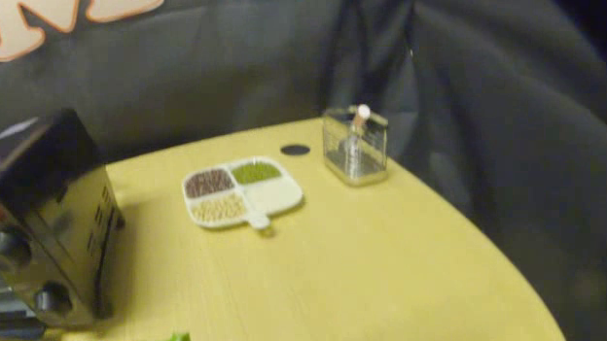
**what is distance of the spot at (427,94) to the camera
No need to be exact.**
roughly 77 centimeters

**Q: distance between the spot at (164,168) and the spot at (154,138)? No need to be exact.**
roughly 15 centimeters

**Which one is closer to the lens, the spot at (154,138) or the spot at (226,202), in this image?**
the spot at (226,202)

**Please tell me the depth of the spot at (300,311) as seen from the camera. No need to be exact.**
roughly 26 centimeters

**Less than 79 centimeters between the lens and the spot at (223,160)? True or false?**
true

**Checking: how far is the spot at (226,202) from the spot at (223,160)? No need to be exact.**
roughly 16 centimeters

**How far is the spot at (300,311) to the spot at (427,94)? No need to be exact.**
roughly 72 centimeters

